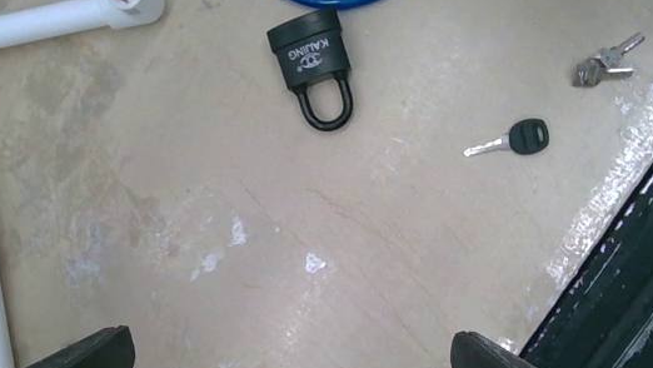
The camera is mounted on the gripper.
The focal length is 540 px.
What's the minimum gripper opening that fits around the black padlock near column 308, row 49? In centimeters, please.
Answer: about 5.0 cm
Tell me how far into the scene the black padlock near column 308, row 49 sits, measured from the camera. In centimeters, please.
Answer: about 41.0 cm
